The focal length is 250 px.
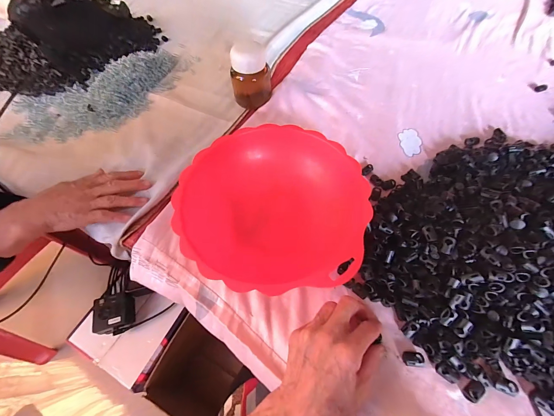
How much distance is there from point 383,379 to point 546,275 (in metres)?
0.205

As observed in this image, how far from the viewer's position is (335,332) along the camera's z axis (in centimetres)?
24.5

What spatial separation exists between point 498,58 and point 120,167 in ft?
2.774

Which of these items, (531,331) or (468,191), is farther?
(468,191)

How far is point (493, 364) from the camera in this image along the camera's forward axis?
27.4 centimetres

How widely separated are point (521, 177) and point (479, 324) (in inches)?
8.92

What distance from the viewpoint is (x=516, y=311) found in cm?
26.8

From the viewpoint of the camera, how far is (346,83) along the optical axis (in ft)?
1.798

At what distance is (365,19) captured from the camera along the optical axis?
2.323ft

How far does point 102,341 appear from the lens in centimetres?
59.7

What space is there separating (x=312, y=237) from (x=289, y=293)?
8.0cm

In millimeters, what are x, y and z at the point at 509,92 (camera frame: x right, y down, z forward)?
(472, -234, 516)

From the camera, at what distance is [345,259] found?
0.285m

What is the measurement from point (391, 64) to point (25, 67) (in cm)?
81.9

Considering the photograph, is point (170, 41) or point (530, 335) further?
point (170, 41)

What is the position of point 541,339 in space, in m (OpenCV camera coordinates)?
(0.271, 0.134, 0.260)

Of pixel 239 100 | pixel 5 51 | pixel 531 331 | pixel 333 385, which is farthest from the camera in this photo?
pixel 5 51

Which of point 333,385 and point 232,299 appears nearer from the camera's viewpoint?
point 333,385

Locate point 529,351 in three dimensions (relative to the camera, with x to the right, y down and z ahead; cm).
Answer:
(25.7, 14.6, 25.8)

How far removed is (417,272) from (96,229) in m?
0.459

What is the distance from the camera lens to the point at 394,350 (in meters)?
0.286

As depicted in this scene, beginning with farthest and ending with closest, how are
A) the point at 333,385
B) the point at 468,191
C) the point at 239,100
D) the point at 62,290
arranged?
the point at 62,290
the point at 239,100
the point at 468,191
the point at 333,385

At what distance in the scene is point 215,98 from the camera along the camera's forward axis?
543mm
